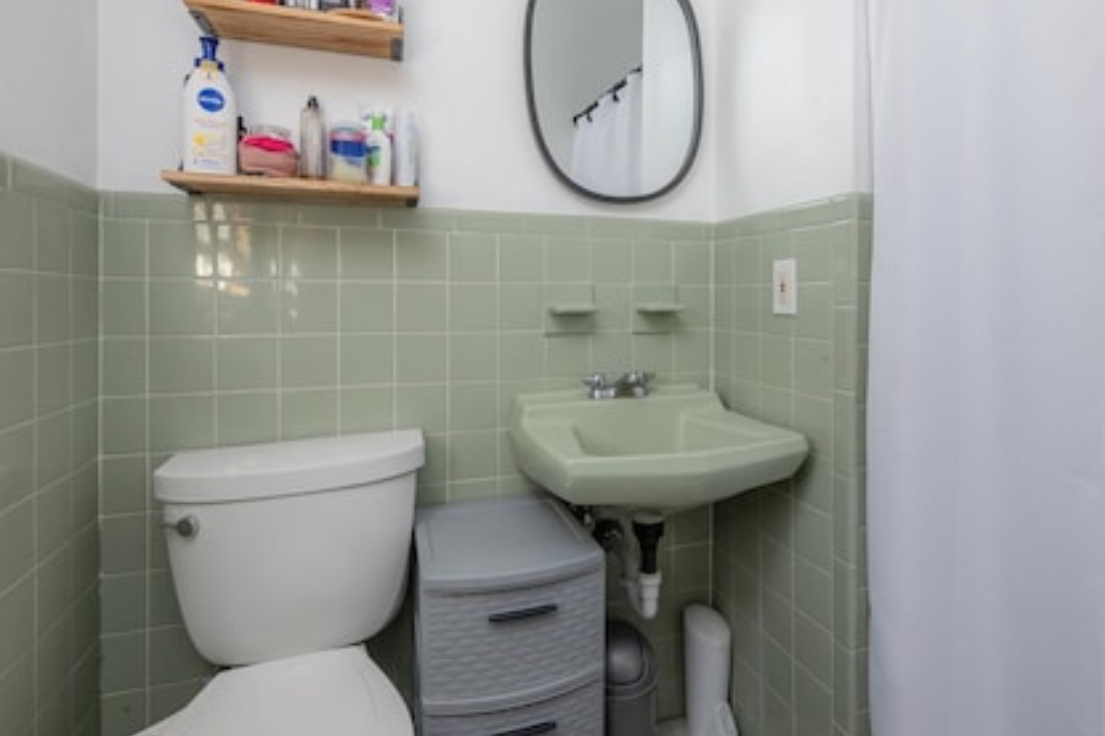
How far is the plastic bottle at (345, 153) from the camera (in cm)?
117.4
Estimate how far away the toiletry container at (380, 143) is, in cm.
120.0
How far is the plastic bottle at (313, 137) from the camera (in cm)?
116.2
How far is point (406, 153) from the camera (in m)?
1.216
